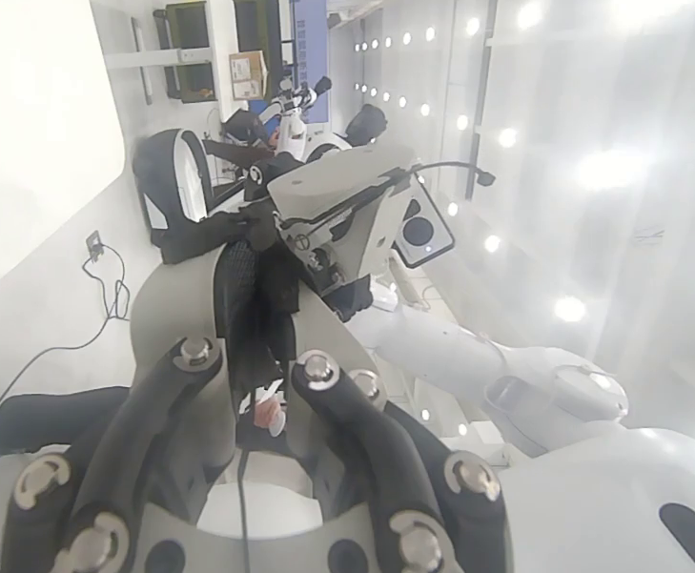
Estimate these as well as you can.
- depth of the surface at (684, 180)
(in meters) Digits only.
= 4.50
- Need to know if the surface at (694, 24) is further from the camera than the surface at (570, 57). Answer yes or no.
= No.
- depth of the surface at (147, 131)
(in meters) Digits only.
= 2.29
